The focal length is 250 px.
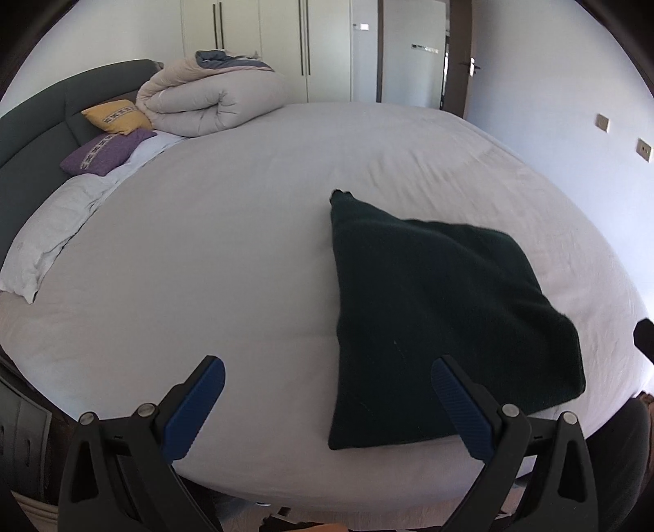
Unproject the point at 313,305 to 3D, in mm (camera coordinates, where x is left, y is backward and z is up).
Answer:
(17, -255, -28)

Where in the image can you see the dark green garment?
(429, 327)

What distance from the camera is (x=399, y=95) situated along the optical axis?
7.863 feet

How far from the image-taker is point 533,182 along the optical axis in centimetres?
48.1

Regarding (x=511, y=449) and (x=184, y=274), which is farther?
(x=184, y=274)

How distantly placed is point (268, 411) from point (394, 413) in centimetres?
10.0

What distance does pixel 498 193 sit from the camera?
0.437 metres

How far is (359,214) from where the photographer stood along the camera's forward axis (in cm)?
29.6

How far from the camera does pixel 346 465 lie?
15.0 cm

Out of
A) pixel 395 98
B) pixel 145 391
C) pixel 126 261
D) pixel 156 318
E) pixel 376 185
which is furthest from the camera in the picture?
pixel 395 98

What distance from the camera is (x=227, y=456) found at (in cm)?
15.0

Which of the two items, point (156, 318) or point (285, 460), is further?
point (156, 318)

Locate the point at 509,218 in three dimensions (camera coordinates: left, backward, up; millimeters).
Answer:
(-343, -377, 114)

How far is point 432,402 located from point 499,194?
492 millimetres

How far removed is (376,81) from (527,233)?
2.663 meters

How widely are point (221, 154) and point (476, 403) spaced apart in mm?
791

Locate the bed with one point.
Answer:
(204, 245)

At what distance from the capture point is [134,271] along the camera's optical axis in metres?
0.293

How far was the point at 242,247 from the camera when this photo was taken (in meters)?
0.321
